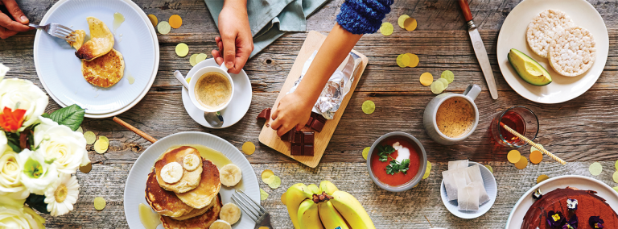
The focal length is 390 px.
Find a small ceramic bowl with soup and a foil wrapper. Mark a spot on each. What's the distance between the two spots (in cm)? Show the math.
Small ceramic bowl with soup: pixel (398, 155), depth ≈ 72.9 cm
Foil wrapper: pixel (333, 85), depth ≈ 72.0 cm
Difference in the image plane ≈ 18.0 cm
Depth difference = 72.9 - 72.0 = 0.9 cm
Distance = √(difference in the image plane² + depth difference²) = √(18.0² + 0.9²) = 18.0 cm
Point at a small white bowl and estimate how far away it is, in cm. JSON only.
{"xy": [481, 208], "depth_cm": 73.6}
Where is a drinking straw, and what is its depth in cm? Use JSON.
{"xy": [533, 143], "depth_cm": 70.5}
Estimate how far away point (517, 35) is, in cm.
74.8
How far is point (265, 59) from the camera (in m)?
0.768
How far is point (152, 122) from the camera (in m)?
0.756
